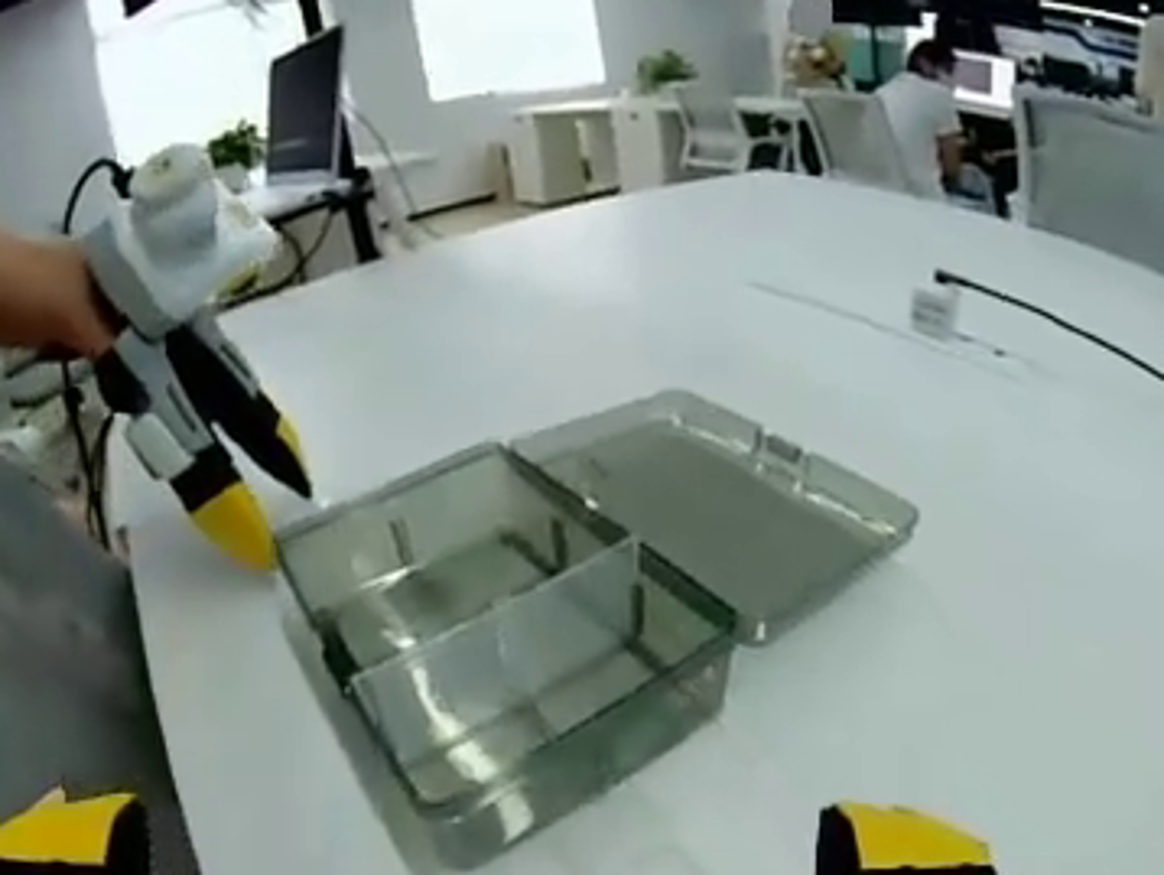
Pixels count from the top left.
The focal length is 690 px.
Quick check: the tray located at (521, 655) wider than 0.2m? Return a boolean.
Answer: False
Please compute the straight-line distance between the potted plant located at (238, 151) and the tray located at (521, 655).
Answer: I get 3.48m.
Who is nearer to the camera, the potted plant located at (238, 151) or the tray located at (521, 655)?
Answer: The closer one is the tray.
